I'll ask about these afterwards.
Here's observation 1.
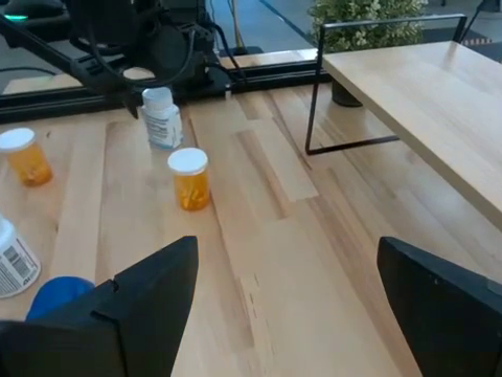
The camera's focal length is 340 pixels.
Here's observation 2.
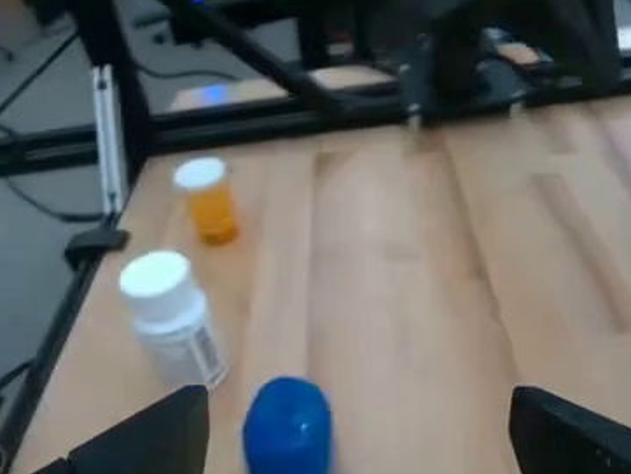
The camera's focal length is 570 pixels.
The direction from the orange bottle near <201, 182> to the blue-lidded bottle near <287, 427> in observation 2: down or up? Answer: Down
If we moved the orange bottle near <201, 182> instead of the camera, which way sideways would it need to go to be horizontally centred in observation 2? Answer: Right
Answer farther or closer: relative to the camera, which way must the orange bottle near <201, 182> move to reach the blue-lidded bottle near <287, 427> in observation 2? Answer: Closer
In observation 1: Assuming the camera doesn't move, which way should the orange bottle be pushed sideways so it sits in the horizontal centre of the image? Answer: Right
